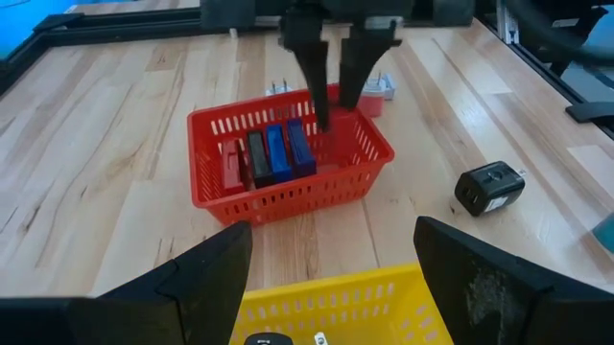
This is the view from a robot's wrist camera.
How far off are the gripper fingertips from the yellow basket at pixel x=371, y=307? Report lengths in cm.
11.0 cm

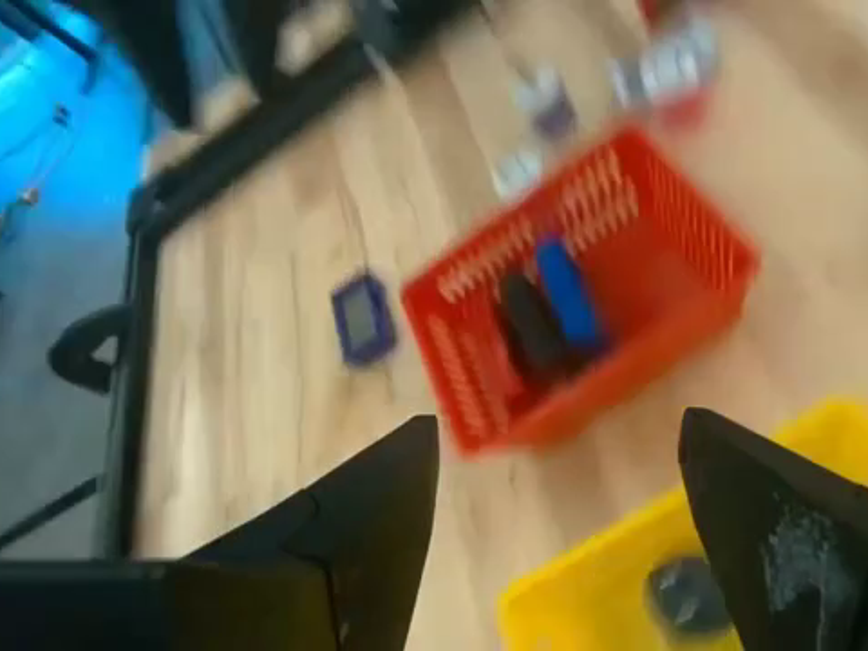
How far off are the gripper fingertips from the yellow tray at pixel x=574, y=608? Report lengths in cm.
17.7 cm

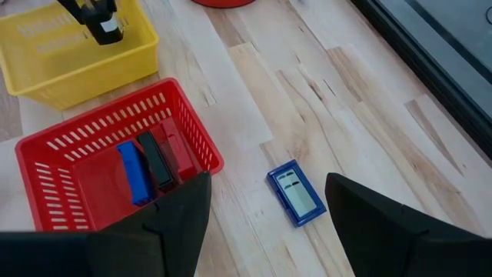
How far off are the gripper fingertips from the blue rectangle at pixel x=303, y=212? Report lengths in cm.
16.2 cm

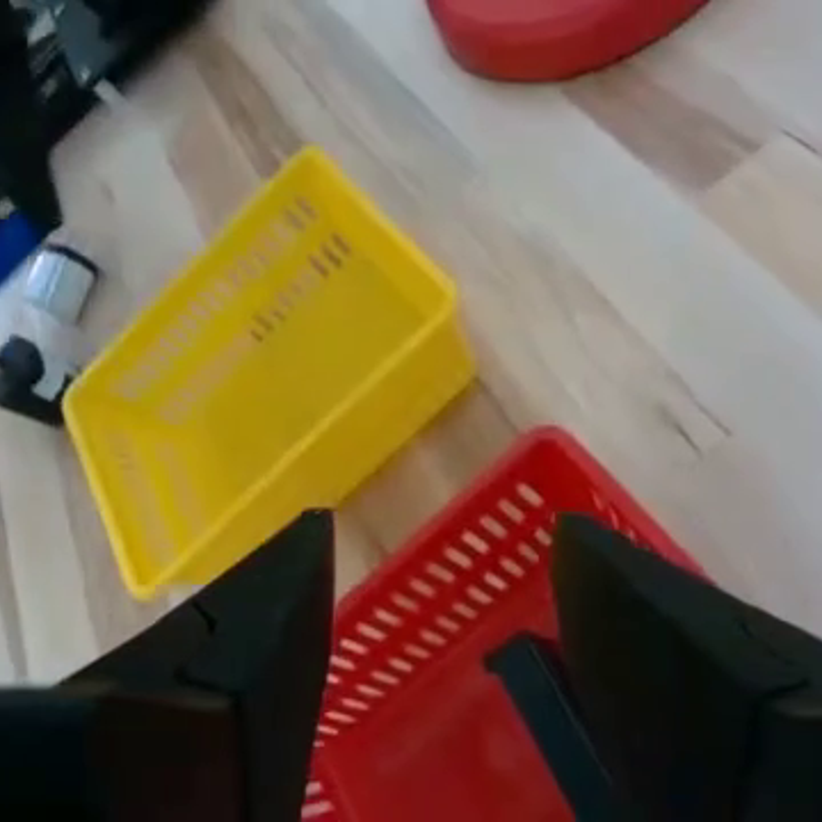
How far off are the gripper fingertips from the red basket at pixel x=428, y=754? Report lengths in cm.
16.2 cm

